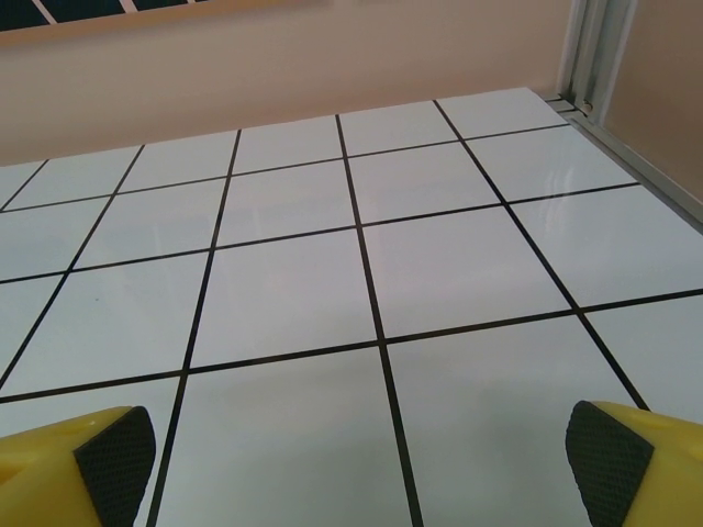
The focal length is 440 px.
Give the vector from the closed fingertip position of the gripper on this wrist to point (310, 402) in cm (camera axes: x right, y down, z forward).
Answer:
(-2.1, 2.7, 10.4)

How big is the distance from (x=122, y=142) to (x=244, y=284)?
0.992 feet

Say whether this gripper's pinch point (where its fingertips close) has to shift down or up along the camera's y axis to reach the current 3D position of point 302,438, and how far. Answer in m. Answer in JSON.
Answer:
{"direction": "down", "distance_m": 0.038}

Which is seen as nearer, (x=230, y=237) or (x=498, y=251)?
(x=498, y=251)

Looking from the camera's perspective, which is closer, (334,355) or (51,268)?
(334,355)

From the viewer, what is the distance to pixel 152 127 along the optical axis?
1.485 feet

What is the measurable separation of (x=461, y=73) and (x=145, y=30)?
309 millimetres

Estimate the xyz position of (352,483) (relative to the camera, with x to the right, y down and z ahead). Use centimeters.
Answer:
(0.0, 8.4, 16.8)

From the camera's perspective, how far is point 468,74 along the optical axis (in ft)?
1.460

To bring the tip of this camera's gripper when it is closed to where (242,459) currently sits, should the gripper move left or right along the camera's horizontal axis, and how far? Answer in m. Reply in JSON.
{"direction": "left", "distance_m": 0.047}

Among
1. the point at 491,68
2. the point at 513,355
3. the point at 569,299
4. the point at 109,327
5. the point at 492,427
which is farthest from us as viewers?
the point at 491,68

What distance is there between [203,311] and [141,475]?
165mm

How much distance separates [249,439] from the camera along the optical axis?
186 millimetres

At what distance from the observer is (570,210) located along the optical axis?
0.925ft

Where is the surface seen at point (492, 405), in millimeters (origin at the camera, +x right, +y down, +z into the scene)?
(61, 59, 186)

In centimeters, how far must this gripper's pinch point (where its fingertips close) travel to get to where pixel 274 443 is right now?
10.5

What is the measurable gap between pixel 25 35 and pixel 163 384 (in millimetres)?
385

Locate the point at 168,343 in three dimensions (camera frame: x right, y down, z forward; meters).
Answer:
(-0.098, 0.040, 0.233)

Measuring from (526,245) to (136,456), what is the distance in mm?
236

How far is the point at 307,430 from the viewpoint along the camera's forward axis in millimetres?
186

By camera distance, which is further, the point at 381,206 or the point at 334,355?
the point at 381,206

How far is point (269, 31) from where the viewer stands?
16.05 inches

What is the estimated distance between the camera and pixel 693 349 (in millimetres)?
195

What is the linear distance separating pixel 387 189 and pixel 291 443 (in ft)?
0.663

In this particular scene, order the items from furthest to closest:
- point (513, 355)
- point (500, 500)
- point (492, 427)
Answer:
point (513, 355)
point (492, 427)
point (500, 500)

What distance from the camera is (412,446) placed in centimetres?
17.7

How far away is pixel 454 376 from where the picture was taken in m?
0.199
